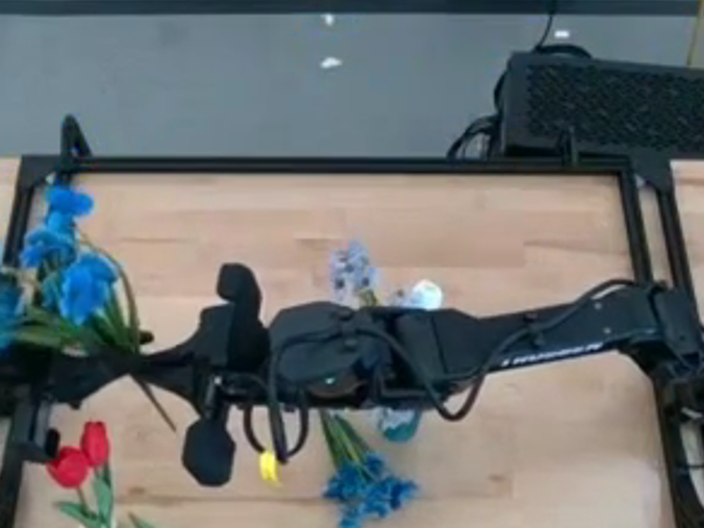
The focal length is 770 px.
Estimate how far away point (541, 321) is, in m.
0.632
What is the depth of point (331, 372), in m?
0.537
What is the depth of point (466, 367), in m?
0.607
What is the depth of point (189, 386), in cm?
61.7
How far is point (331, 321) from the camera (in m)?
0.551
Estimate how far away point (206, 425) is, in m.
0.596
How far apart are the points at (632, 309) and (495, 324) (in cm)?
11.6
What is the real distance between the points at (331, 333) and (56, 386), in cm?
22.9
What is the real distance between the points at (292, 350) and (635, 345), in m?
0.297
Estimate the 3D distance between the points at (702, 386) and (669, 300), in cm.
23.5
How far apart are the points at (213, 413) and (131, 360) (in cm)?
8.0
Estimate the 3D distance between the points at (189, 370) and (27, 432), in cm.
13.0
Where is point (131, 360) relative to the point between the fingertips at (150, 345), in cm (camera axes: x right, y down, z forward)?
-1.3, 1.1, -1.2
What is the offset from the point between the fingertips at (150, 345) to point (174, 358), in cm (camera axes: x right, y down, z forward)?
1.7, 1.2, 1.6
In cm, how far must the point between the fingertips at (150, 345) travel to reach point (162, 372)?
2.6
